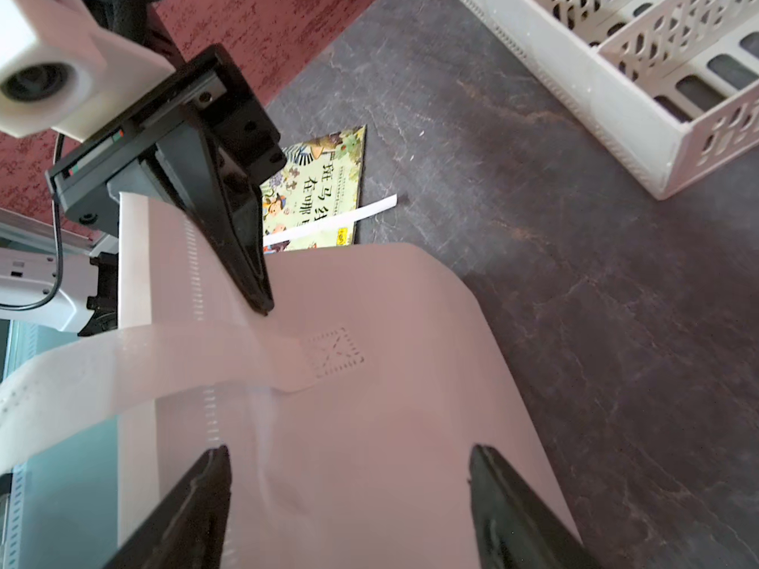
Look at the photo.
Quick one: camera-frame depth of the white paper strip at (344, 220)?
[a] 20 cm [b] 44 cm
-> [b] 44 cm
